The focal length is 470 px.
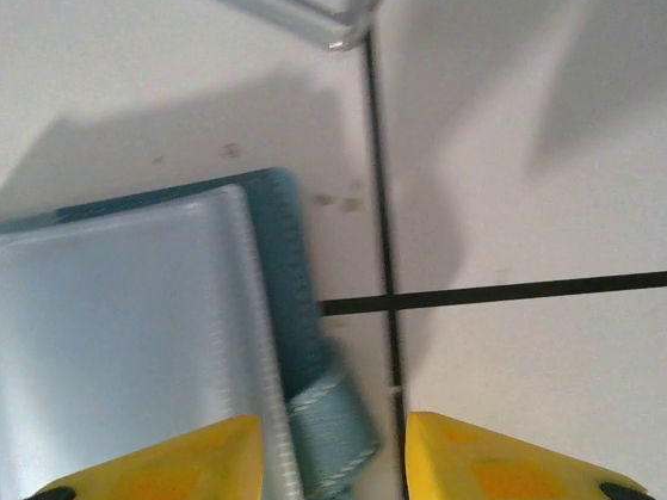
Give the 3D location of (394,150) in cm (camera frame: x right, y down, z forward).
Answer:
(1.5, -2.5, 12.2)

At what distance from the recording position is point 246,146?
12.0cm

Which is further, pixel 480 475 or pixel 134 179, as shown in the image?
pixel 134 179

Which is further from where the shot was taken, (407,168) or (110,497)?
(407,168)

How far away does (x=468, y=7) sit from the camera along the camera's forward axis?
0.410ft

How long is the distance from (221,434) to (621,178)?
116 millimetres

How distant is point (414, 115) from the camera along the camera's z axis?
0.402 feet

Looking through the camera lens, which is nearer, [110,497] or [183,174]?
[110,497]

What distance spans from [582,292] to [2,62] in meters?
0.160

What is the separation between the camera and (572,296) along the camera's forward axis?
0.122m

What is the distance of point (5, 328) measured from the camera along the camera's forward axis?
0.375 feet

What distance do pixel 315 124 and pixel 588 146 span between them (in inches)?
2.80

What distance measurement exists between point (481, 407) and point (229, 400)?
0.064 meters

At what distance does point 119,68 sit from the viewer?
120mm

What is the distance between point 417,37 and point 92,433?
130 millimetres

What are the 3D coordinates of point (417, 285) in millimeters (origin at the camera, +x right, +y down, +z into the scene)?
(21, 9, 120)

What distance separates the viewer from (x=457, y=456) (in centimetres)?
7.0

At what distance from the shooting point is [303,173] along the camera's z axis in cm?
12.0

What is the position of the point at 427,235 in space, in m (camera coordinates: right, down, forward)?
(0.024, -0.004, 0.121)

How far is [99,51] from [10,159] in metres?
0.035

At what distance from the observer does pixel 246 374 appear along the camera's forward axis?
0.117 m
